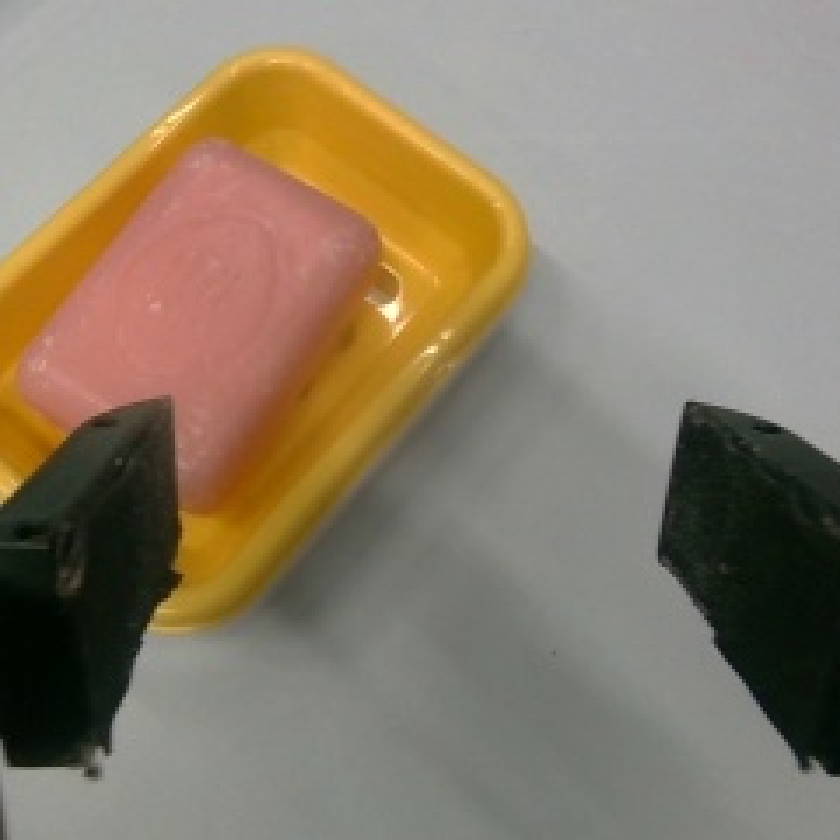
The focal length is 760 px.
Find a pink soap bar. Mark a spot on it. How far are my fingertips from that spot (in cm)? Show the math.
Where the fingertips would meet: at (405, 464), depth ≈ 11.2 cm
Pink soap bar: at (204, 313), depth ≈ 16.3 cm
Forward = object depth - fingertip depth = 16.3 - 11.2 = 5.1 cm
Right of the fingertips ≈ -3.9 cm
Down from the fingertips ≈ -2.9 cm
Distance = sqrt(forward^2 + right^2 + down^2) = sqrt(5.1^2 + (-3.9)^2 + (-2.9)^2) = 7.0 cm
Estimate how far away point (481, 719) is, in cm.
17.9
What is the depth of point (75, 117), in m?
0.23
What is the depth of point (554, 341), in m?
0.21
